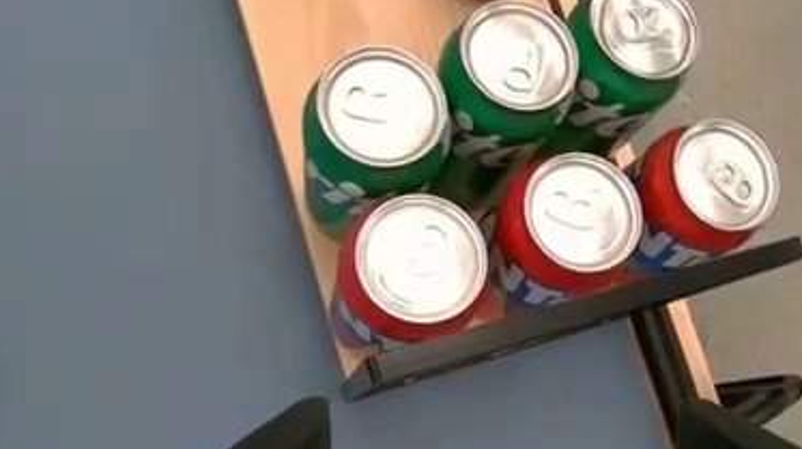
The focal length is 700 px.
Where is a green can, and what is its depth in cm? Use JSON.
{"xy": [375, 104], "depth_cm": 29.7}
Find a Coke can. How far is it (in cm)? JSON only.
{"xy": [704, 172], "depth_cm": 32.3}
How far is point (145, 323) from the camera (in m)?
0.415
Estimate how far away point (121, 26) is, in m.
0.448
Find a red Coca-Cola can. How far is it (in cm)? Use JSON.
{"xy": [411, 252], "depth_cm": 28.5}
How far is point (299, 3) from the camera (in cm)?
43.0
